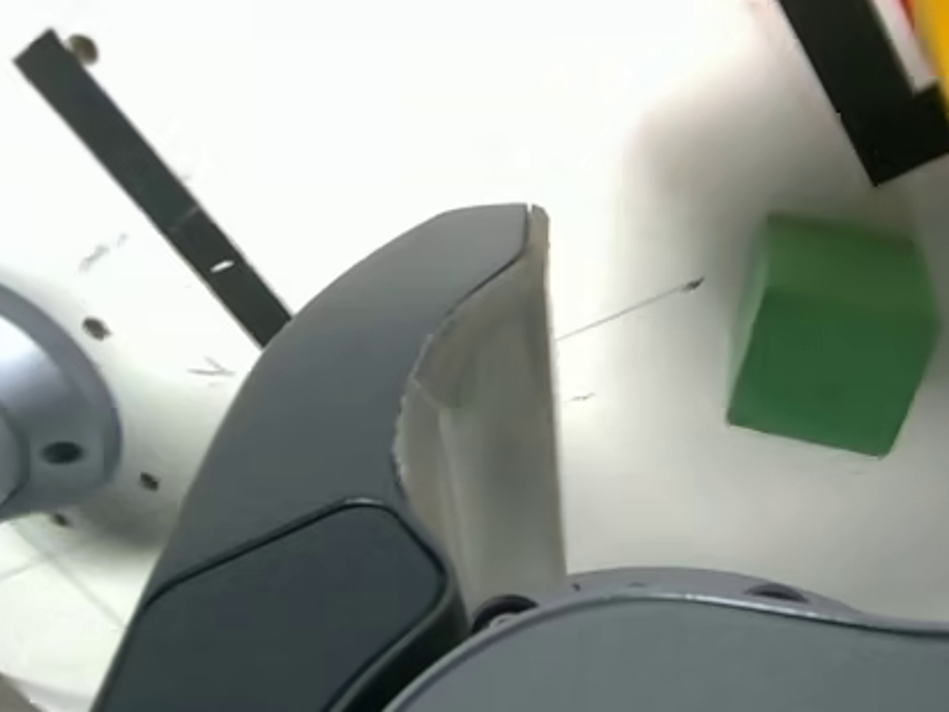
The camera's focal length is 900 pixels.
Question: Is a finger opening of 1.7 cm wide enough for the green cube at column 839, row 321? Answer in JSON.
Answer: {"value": false}

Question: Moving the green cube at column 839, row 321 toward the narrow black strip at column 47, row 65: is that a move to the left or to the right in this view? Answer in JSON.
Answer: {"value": "left"}

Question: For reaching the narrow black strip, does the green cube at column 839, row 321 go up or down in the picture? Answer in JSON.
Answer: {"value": "up"}

